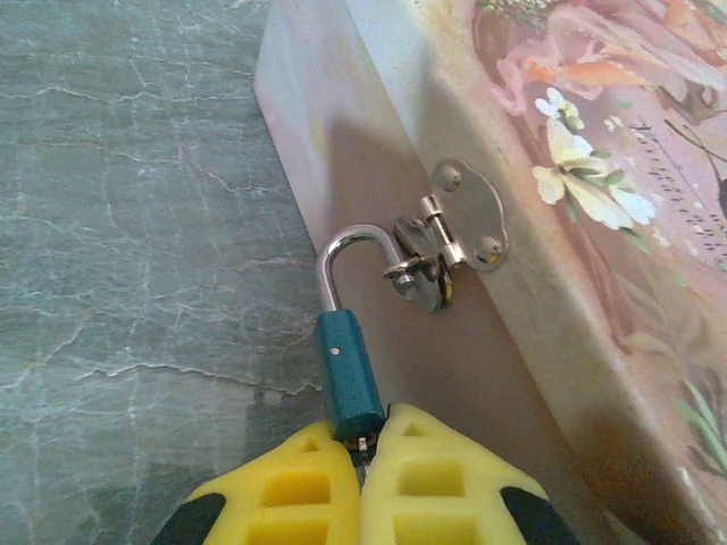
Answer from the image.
is the padlock at 349,380 nearer to camera compared to point 249,218
(Y/N) Y.
Depth check: which is nearer the camera, point 95,309 or the pink tin at 592,284? The pink tin at 592,284.
Estimate, in the real 3D scene, the distance from the hasp at 459,220 to the pink tin at 592,284. (in inches) 1.1 inches.
